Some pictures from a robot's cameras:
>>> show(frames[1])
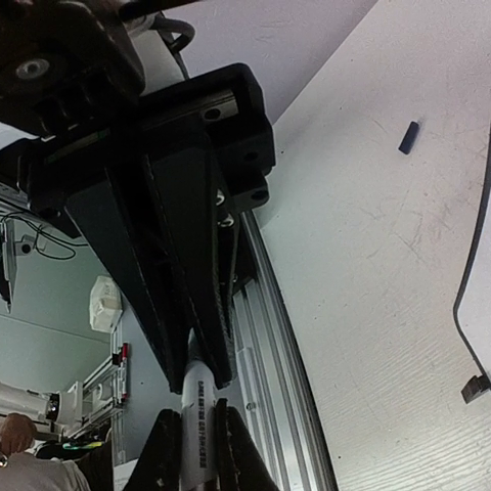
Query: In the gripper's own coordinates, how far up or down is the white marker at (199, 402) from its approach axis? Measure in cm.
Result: 0.7 cm up
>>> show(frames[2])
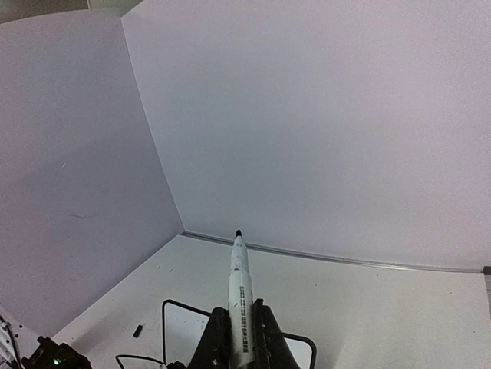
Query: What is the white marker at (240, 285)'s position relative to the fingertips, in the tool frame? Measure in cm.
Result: 0.2 cm left, 0.6 cm up, 1.3 cm forward
